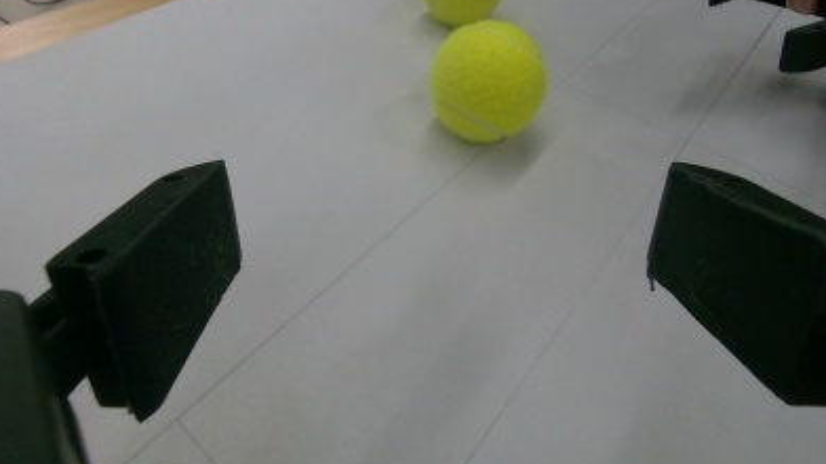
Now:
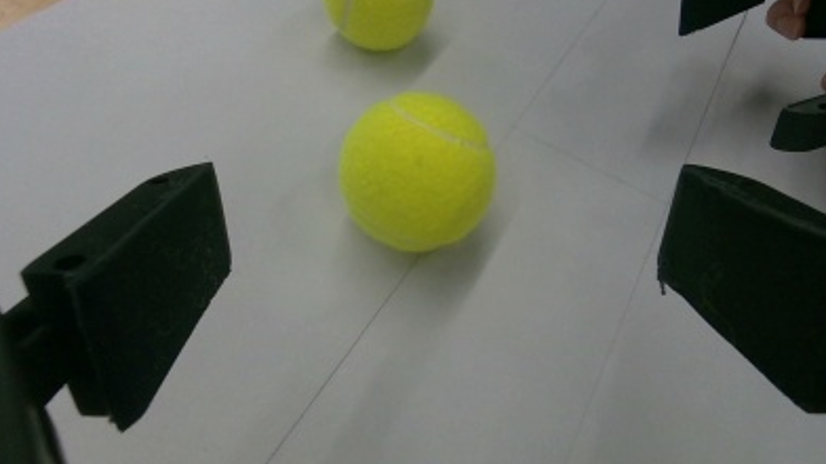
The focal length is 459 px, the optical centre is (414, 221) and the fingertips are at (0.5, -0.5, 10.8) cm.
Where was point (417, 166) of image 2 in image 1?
[491, 56]
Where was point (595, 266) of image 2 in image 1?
[622, 173]
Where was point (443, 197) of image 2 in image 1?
[507, 81]
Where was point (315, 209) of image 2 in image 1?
[404, 117]
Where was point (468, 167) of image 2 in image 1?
[527, 65]
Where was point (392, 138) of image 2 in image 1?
[475, 39]
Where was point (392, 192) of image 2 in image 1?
[471, 76]
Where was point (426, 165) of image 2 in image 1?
[497, 56]
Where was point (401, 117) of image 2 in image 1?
[482, 27]
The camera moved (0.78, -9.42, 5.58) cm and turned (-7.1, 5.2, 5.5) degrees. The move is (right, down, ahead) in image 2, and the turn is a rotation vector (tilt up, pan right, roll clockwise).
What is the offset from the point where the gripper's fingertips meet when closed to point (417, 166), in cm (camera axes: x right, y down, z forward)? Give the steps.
Match in image 1: (491, 56)
Lens distortion: small
With the camera's turn undone = (491, 56) rotated by (7.1, -5.2, -5.5) degrees = (432, -15)
Disparity in y = -15 − 166 = -181 px
Pixels from centre = -15 − 221 = -236 px
Depth = (focal length × move down − pixels from centre × move ahead) ÷ disparity = (459 × (-9.42) − (-236) × 5.58) ÷ (-181) = (-4323.78 − (-1316.88)) ÷ (-181) = -3006.9 ÷ (-181) = 16.6 cm
Right of the camera = (x − centre x) × depth ÷ focal length = (417 − 414) × 16.6 ÷ 459 = 0.1 cm
Down from the camera = (y − centre y) × depth ÷ focal length = (166 − 221) × 16.6 ÷ 459 = -2.0 cm
From the fingertips = (right, down, depth) − fingertips = (0.1, -2.0, 16.6) − (0.5, -0.5, 10.8) = (-0.4, -1.5, 5.8) cm
Between the fingers? no
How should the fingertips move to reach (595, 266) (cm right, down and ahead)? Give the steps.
Match in image 1: (622, 173)
Lens distortion: small
With the camera's turn undone = (622, 173) rotated by (7.1, -5.2, -5.5) degrees = (570, 100)
Disparity in y = 100 − 266 = -166 px
Pixels from centre = 100 − 221 = -121 px
Depth = (focal length × move down − pixels from centre × move ahead) ÷ disparity = (459 × (-9.42) − (-121) × 5.58) ÷ (-166) = (-4323.78 − (-675.18)) ÷ (-166) = -3648.6 ÷ (-166) = 22.0 cm
Right of the camera = (x − centre x) × depth ÷ focal length = (595 − 414) × 22.0 ÷ 459 = 8.7 cm
Down from the camera = (y − centre y) × depth ÷ focal length = (266 − 221) × 22.0 ÷ 459 = 2.2 cm
From the fingertips = (right, down, depth) − fingertips = (8.7, 2.2, 22.0) − (0.5, -0.5, 10.8) = (8.2, 2.7, 11.2) cm
Between the fingers? no
